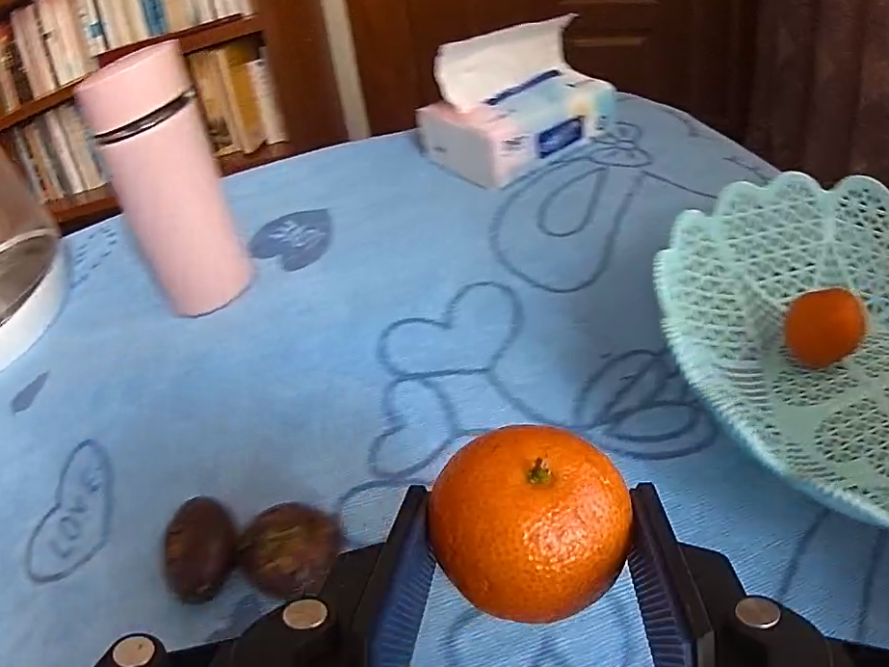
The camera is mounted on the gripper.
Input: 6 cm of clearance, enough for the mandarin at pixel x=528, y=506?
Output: Yes.
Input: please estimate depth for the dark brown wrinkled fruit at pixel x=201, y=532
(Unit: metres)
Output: The camera is 0.187 m from the dark brown wrinkled fruit at pixel x=201, y=532.
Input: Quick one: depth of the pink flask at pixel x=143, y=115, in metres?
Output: 0.242 m.
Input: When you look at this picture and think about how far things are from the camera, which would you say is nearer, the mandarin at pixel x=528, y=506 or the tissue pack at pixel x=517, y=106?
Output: Should be the mandarin.
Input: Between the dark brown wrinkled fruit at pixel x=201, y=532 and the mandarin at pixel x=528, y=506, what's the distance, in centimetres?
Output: About 15.5 cm apart.
